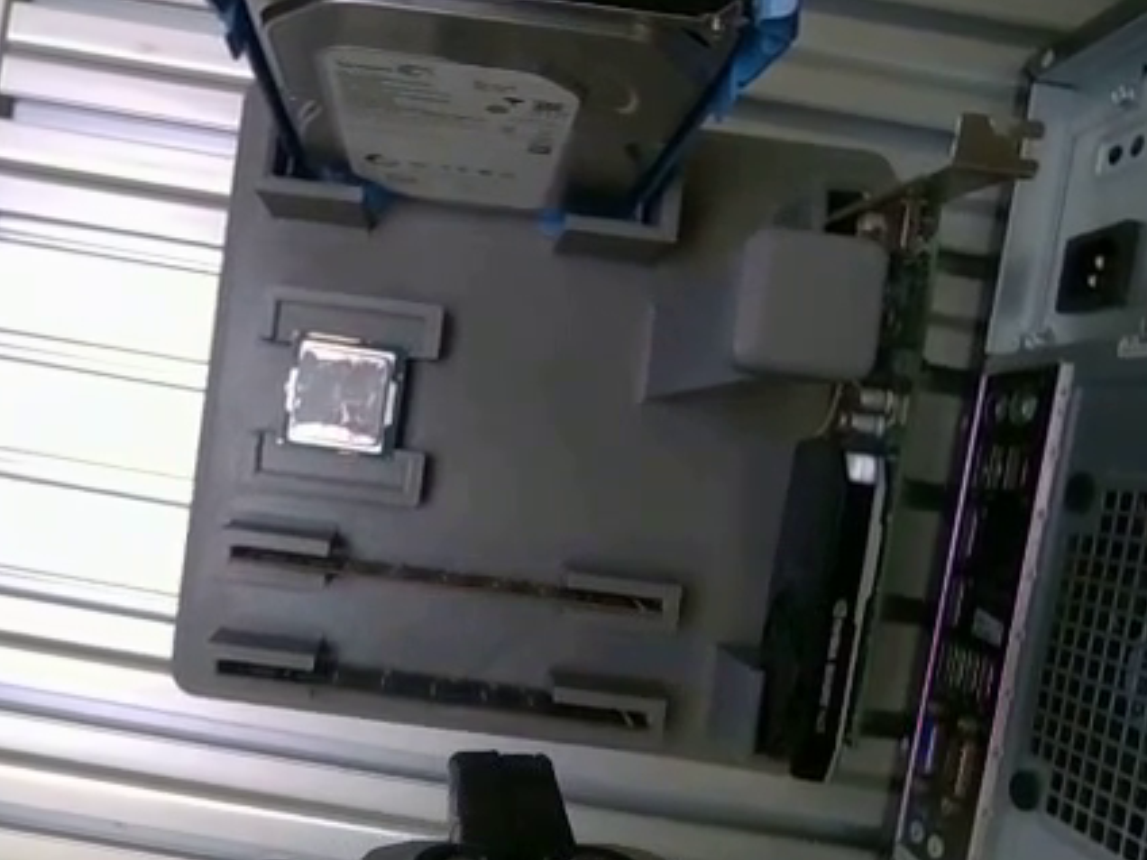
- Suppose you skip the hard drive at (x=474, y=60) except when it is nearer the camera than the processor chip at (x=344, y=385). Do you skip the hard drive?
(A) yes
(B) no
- B
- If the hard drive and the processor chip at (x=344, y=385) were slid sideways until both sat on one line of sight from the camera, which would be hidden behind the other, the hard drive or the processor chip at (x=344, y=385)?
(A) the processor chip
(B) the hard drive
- A
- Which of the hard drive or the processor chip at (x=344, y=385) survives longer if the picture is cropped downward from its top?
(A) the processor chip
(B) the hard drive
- A
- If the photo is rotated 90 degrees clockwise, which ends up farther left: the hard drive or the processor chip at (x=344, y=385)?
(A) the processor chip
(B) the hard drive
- A
